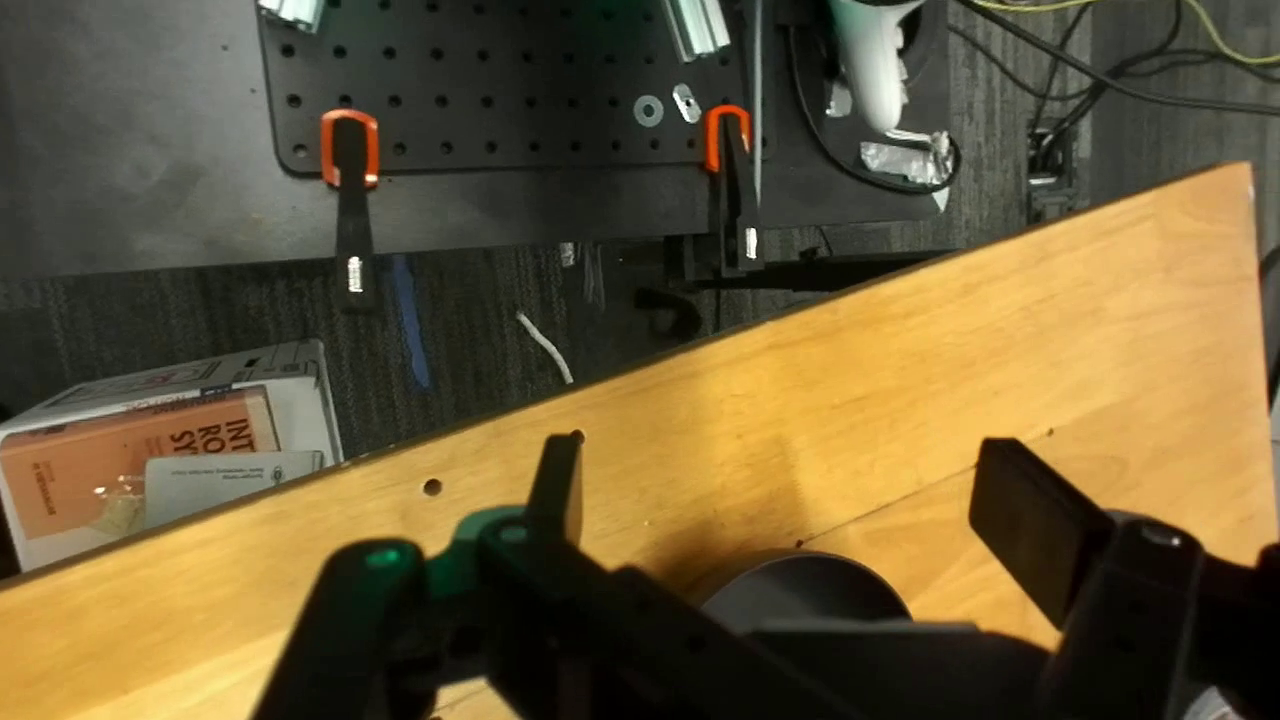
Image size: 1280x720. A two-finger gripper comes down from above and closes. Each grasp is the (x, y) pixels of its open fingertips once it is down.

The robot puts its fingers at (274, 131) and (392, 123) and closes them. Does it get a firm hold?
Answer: No

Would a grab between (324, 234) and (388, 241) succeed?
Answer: Yes

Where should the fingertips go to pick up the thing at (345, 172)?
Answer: [[317, 208], [390, 211]]

